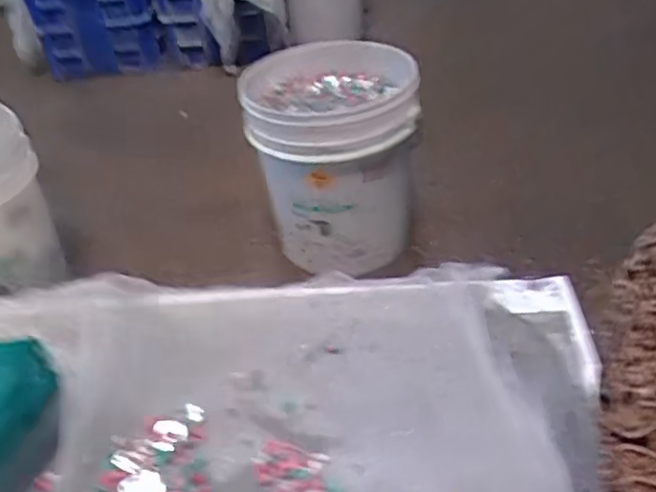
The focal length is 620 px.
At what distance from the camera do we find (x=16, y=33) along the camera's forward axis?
1622 mm

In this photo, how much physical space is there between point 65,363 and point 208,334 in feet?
0.66

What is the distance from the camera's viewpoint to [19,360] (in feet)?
2.49

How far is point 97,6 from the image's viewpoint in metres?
1.39

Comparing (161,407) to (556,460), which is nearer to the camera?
(556,460)

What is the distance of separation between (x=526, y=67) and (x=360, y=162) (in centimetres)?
55.7

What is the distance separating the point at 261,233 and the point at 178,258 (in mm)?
179

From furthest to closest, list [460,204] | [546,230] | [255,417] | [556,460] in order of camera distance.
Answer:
[546,230], [460,204], [255,417], [556,460]

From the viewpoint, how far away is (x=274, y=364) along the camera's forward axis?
2.908ft

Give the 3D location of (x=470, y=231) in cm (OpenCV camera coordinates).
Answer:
(31.3, -3.2, 136.7)

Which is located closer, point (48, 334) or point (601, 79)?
point (48, 334)

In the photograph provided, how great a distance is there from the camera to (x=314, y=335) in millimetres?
919

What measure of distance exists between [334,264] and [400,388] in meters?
0.43

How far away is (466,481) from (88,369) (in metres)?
0.51

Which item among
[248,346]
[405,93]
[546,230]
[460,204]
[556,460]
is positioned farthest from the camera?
[546,230]

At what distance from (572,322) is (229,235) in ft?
2.26

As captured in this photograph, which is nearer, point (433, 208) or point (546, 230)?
point (433, 208)

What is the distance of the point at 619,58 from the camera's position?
1580 mm

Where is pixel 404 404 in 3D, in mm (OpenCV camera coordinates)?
(100, 208, 820)

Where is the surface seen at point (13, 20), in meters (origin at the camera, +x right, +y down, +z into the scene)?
(-0.792, -0.568, 1.574)

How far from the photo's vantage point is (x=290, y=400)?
2.731 feet

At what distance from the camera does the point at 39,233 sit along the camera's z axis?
3.518 feet

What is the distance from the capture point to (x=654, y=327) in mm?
411
